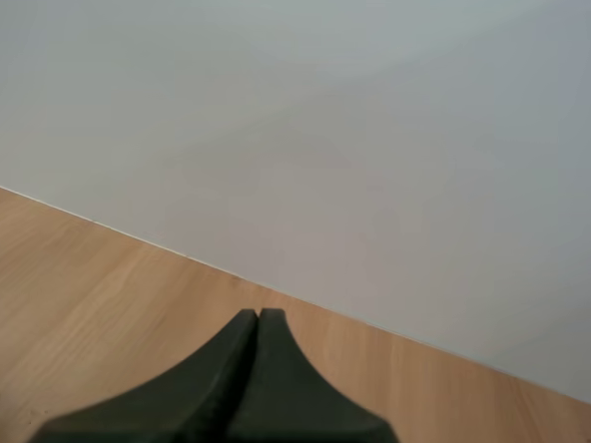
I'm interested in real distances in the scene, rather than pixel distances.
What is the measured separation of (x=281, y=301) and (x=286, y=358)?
16.24 inches

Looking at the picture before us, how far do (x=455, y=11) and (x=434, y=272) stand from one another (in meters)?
0.262

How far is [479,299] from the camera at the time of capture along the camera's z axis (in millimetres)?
435

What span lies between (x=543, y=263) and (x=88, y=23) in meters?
0.515

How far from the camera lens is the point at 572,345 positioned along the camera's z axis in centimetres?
43.8

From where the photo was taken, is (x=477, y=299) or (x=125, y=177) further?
(x=125, y=177)

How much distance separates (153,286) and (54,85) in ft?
0.815

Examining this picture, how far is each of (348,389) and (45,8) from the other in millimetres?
492

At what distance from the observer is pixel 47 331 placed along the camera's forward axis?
38.7 cm

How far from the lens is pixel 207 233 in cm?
48.5

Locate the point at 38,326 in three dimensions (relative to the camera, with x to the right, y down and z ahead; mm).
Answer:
(-257, 105, 389)

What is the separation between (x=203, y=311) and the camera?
17.80 inches

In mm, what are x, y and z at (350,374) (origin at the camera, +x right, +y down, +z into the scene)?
(62, 171, 429)

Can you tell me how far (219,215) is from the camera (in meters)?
0.464

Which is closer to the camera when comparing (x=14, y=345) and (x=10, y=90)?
(x=14, y=345)

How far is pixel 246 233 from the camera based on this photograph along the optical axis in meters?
0.469

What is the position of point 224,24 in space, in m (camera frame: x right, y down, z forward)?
(-0.064, -0.176, 0.344)

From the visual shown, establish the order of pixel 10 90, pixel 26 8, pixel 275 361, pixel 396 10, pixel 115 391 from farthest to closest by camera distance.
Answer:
1. pixel 10 90
2. pixel 26 8
3. pixel 115 391
4. pixel 396 10
5. pixel 275 361

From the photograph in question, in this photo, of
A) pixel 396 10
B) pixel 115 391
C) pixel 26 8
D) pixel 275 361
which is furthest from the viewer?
pixel 26 8

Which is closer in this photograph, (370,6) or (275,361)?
(275,361)

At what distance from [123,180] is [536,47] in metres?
0.444

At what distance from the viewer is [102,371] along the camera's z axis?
36.8 centimetres

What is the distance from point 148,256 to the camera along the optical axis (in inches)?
19.68
